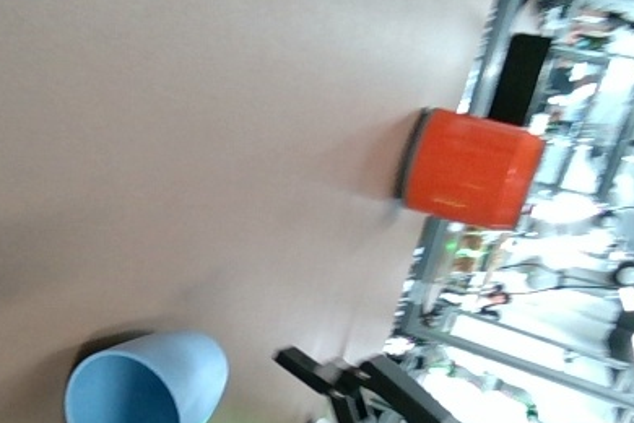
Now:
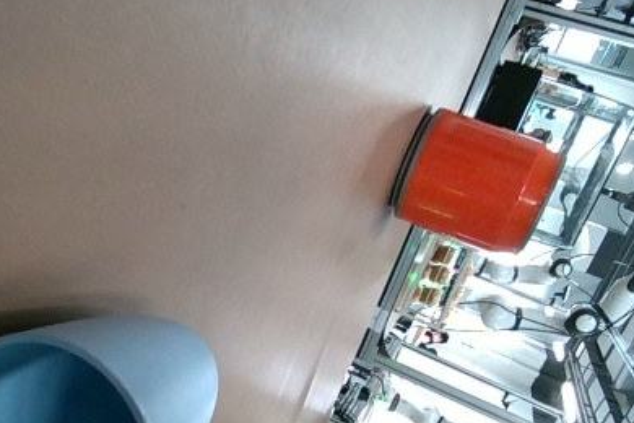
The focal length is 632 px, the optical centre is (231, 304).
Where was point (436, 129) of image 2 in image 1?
[431, 126]
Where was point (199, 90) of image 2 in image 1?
[196, 187]
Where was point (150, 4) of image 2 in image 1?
[157, 157]
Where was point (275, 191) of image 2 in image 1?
[270, 225]
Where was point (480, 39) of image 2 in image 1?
[474, 32]
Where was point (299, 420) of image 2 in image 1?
hidden
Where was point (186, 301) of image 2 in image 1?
[208, 316]
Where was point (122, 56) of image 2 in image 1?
[144, 190]
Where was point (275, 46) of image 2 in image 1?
[249, 138]
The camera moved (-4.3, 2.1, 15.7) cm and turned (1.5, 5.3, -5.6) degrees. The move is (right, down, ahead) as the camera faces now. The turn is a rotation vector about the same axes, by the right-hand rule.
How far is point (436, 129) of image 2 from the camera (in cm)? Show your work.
Same point in image 1: (431, 126)
Lens distortion: small
Corrected for the turn = (431, 126) rotated by (-1.5, -5.3, 5.6) degrees = (382, 165)
Shift in x = 382 − 436 = -54 px
Pixels from centre = 382 − 231 = 151 px
Depth = (focal length × move right − pixels from centre × move ahead) / shift = (632 × (-4.3) − 151 × 15.7) / (-54) = (-2717.6 − 2370.7) / (-54) = -5088.3 / (-54) = 94.2 cm
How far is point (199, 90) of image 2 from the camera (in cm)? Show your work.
Same point in image 1: (196, 187)
Lens distortion: small
Corrected for the turn = (196, 187) rotated by (-1.5, -5.3, 5.6) degrees = (148, 197)
Shift in y = 197 − 90 = 107 px
Pixels from centre = 197 − 304 = -107 px
Depth = (focal length × move down − pixels from centre × move ahead) / shift = (632 × 2.1 − (-107) × 15.7) / 107 = (1327.2 − (-1679.9)) / 107 = 3007.1 / 107 = 28.1 cm
